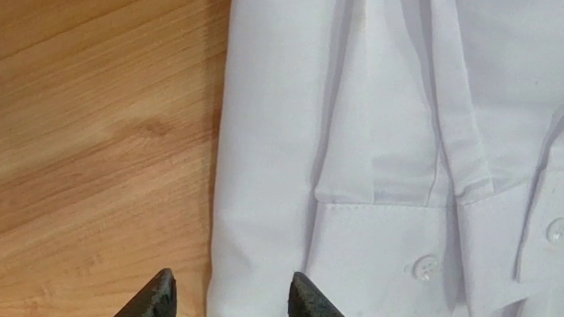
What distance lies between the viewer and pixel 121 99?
206 millimetres

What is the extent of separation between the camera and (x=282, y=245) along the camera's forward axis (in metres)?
0.251

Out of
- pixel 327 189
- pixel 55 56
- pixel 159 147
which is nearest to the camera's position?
pixel 55 56

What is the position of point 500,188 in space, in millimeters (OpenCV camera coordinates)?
(95, 14, 269)

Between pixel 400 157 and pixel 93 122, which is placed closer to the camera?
pixel 93 122

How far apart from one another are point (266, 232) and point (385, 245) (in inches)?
2.15

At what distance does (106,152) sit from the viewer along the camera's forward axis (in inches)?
8.34

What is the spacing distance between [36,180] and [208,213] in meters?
0.065

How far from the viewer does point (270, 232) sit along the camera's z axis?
24.7 centimetres

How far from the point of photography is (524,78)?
251 mm

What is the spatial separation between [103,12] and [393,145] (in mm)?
124

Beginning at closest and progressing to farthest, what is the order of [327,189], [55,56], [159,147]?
[55,56] → [159,147] → [327,189]

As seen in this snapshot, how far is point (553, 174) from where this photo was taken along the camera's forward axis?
0.273 metres

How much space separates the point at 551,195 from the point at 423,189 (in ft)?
0.207

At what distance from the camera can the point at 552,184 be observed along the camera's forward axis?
0.274 meters

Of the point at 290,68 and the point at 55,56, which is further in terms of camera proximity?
the point at 290,68

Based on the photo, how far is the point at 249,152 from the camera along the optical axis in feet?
0.757

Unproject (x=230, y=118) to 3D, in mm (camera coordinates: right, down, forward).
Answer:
(-19, -15, 221)

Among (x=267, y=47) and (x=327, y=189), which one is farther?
(x=327, y=189)

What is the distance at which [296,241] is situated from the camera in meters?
0.254

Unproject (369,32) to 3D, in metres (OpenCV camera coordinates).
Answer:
(0.031, -0.046, 0.227)

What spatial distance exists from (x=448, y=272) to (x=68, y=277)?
0.170 m

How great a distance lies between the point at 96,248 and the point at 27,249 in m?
0.026
